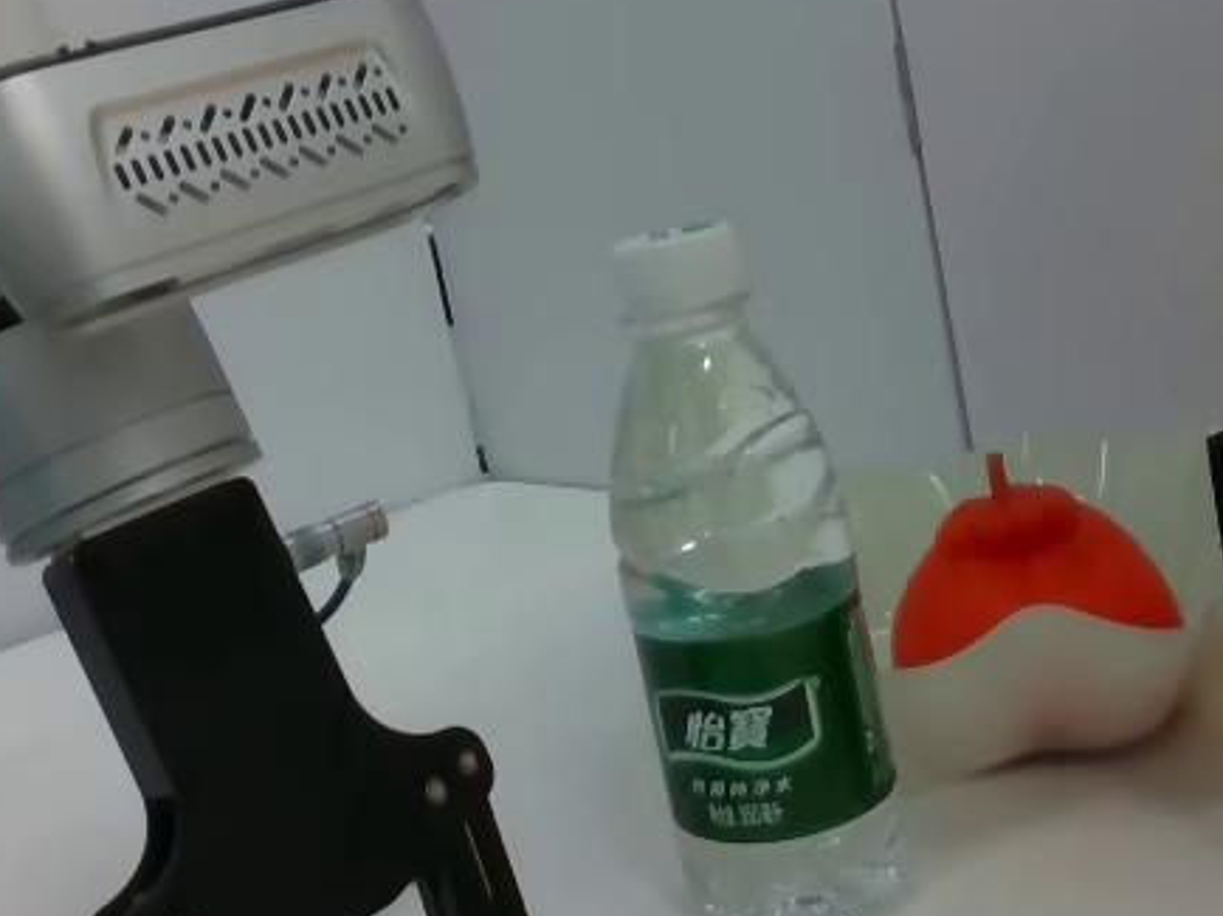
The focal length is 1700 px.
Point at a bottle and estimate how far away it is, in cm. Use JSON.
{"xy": [725, 505], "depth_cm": 41.0}
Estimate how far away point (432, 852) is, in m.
0.342
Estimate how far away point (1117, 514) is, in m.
0.609
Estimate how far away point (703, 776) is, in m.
0.421
